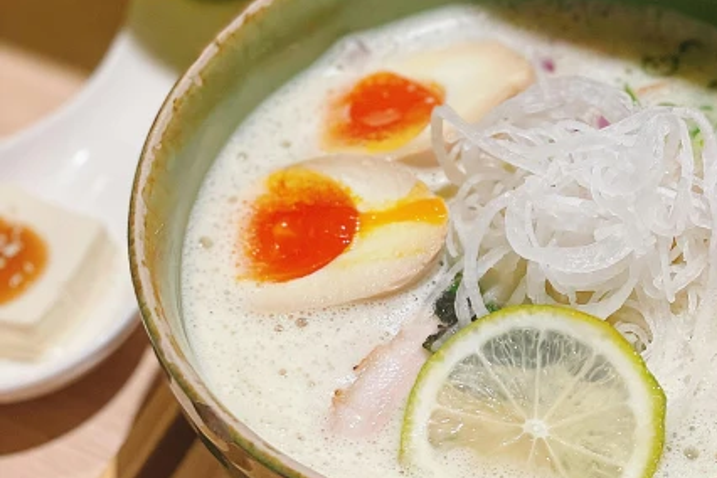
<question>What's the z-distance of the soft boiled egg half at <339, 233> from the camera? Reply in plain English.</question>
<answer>It's 0.443 meters away.</answer>
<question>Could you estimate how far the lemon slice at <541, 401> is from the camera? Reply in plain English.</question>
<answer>I'd estimate 0.399 meters.</answer>
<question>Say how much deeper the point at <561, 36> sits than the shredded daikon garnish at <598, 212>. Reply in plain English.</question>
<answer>The point at <561, 36> is farther by 0.069 meters.</answer>
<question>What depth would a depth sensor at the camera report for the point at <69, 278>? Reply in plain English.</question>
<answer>It's 0.492 meters away.</answer>
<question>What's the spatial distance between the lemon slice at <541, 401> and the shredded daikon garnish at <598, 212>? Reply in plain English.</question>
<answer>Estimated: 0.047 meters.</answer>
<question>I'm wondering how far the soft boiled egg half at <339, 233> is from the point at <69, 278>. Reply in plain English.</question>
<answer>The distance is about 0.087 meters.</answer>
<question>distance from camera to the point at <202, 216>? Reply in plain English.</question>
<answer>0.455 meters or so.</answer>
